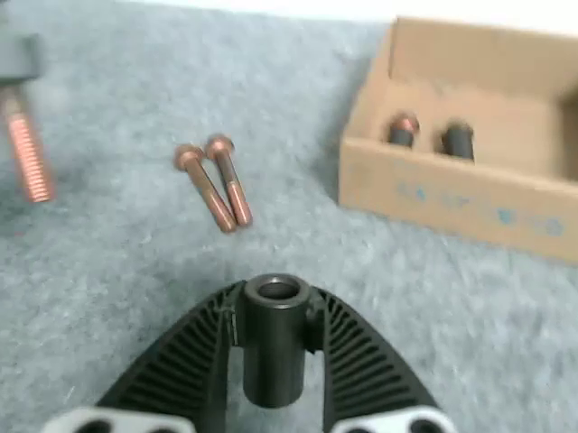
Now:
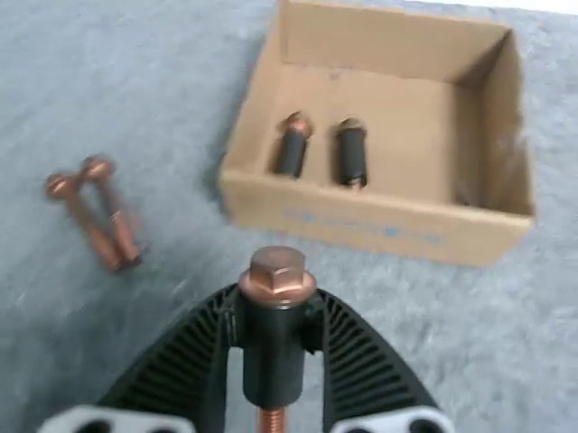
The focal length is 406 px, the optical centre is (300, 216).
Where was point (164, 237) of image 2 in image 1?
[274, 208]
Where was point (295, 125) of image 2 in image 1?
[404, 121]
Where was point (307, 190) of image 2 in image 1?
[423, 160]
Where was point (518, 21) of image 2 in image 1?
out of view
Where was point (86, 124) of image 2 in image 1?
[211, 115]
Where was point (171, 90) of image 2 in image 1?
[286, 94]
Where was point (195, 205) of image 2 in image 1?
[303, 185]
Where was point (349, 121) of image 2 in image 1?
[455, 120]
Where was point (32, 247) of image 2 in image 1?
[158, 204]
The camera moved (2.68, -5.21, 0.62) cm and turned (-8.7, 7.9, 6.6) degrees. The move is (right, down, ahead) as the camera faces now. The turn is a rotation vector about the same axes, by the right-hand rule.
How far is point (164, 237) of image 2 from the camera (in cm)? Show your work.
Match in image 1: (274, 208)
Lens distortion: small
With the camera's turn undone = (274, 208) rotated by (8.7, -7.9, -6.6) degrees = (212, 151)
Shift in y = 151 - 237 = -86 px
Pixels from centre = 151 - 216 = -65 px
Depth = (focal length · move down - pixels from centre · move ahead) / shift = (406 · (-5.21) - (-65) · 0.62) / (-86) = (-2115.26 - (-40.3)) / (-86) = -2074.96 / (-86) = 24.1 cm
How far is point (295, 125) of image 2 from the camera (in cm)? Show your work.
Match in image 1: (404, 121)
Lens distortion: small
With the camera's turn undone = (404, 121) rotated by (8.7, -7.9, -6.6) degrees = (334, 48)
Shift in y = 48 - 125 = -77 px
Pixels from centre = 48 - 216 = -168 px
Depth = (focal length · move down - pixels from centre · move ahead) / shift = (406 · (-5.21) - (-168) · 0.62) / (-77) = (-2115.26 - (-104.16)) / (-77) = -2011.1 / (-77) = 26.1 cm
